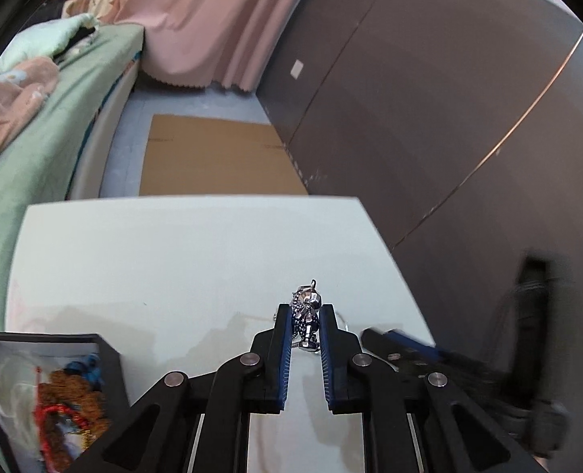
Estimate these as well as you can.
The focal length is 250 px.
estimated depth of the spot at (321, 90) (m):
0.942
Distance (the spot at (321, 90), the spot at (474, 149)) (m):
0.713
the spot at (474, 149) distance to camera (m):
0.459
